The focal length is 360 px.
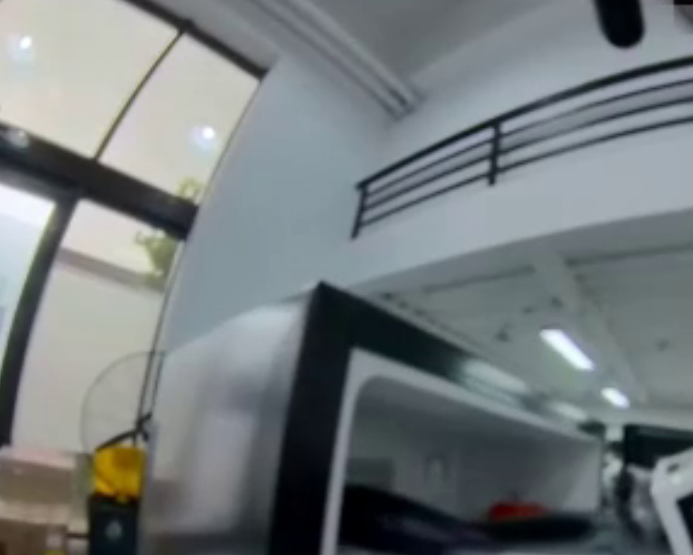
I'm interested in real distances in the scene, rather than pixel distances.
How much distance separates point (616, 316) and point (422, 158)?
229.4 centimetres

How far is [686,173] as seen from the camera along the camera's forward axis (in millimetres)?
1340

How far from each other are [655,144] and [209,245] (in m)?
3.055

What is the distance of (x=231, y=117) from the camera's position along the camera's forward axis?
3593 mm

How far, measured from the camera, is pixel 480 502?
1.329 ft

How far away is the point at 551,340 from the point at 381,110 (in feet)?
10.734

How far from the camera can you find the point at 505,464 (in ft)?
1.327

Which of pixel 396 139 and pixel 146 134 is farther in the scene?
pixel 396 139

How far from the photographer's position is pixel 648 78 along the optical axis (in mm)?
1946

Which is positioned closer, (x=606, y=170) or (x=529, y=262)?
(x=606, y=170)

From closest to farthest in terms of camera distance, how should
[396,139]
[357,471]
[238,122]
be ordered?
[357,471], [238,122], [396,139]

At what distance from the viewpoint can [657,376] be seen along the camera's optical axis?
3398mm

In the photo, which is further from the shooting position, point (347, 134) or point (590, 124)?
point (347, 134)

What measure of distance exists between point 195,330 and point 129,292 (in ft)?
1.986

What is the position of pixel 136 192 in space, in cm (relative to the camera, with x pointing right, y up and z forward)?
(-164.5, 71.7, 294.5)

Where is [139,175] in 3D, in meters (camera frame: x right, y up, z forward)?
(-1.655, 0.862, 2.995)

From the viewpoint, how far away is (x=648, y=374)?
3.443m

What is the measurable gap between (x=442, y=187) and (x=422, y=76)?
1884 mm

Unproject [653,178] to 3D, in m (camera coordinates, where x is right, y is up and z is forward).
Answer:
(1.463, 0.611, 1.475)

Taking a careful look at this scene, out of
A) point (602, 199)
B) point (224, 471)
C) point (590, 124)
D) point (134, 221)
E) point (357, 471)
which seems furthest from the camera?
point (134, 221)

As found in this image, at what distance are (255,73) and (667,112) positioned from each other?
142.29 inches

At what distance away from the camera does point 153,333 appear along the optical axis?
281.3 centimetres

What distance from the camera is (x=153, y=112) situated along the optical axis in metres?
3.158
